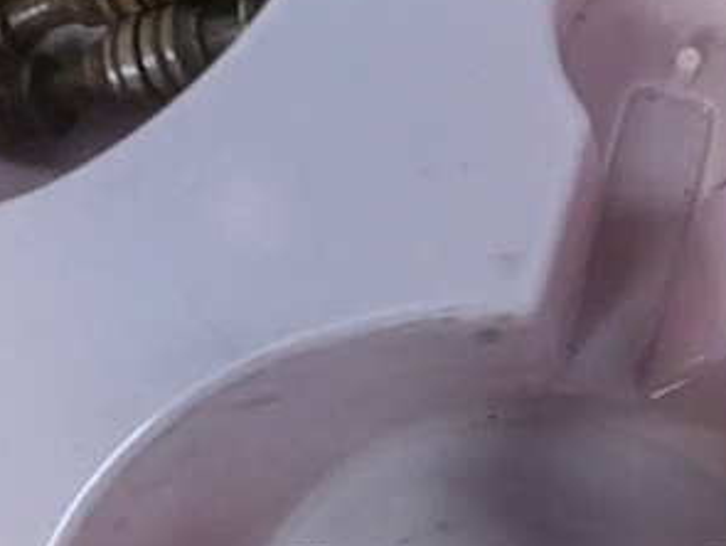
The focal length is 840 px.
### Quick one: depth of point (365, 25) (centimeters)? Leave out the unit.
8.5

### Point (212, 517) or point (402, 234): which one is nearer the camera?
point (402, 234)

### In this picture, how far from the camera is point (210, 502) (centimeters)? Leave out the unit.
10.5

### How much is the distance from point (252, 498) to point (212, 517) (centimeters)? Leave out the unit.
0.6

